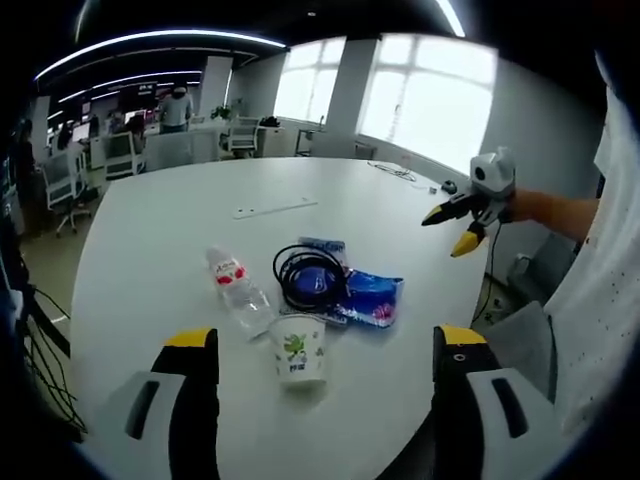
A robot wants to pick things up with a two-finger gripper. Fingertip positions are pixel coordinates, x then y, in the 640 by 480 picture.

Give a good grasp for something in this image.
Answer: [[264, 354], [332, 353]]

